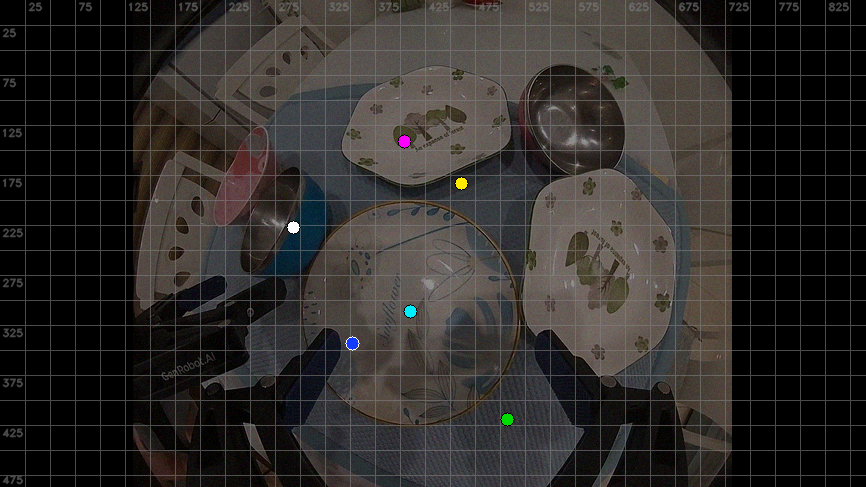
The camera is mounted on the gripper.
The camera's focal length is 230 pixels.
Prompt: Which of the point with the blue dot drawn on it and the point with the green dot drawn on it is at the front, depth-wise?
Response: the point with the green dot drawn on it

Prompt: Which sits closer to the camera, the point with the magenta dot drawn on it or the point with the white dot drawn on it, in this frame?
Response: the point with the white dot drawn on it

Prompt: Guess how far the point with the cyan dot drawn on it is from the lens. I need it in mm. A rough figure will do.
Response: 204 millimetres

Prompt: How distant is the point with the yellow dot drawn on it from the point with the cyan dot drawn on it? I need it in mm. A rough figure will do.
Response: 132 millimetres

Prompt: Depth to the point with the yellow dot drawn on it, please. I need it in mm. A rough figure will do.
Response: 219 millimetres

